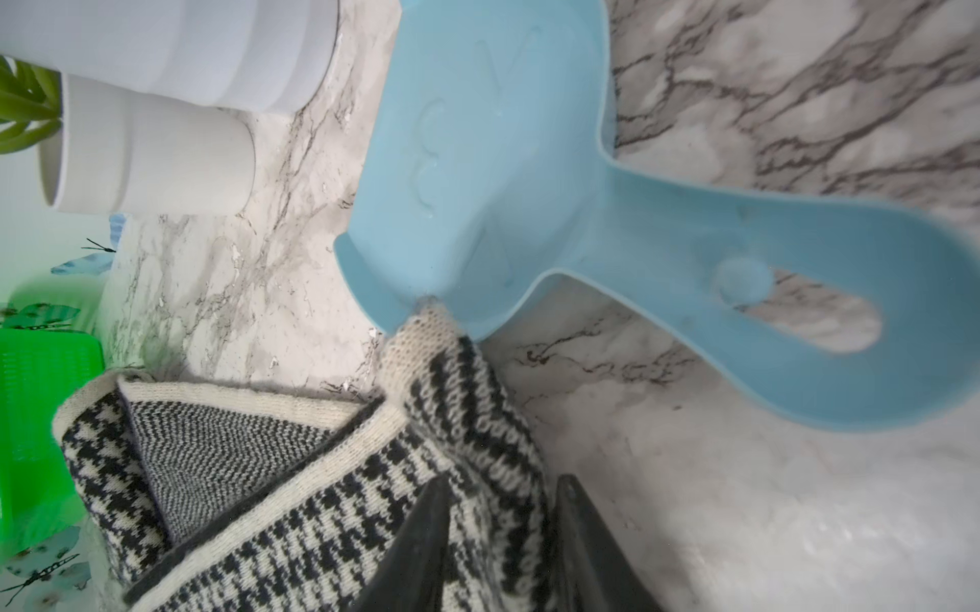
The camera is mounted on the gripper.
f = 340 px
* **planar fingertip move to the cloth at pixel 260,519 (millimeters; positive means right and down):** [-141, 112]
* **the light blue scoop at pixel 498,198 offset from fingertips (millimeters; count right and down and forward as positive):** [1, -62, 80]
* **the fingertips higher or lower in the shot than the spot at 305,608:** higher
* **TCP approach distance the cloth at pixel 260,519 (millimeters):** 66
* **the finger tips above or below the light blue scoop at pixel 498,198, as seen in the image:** below
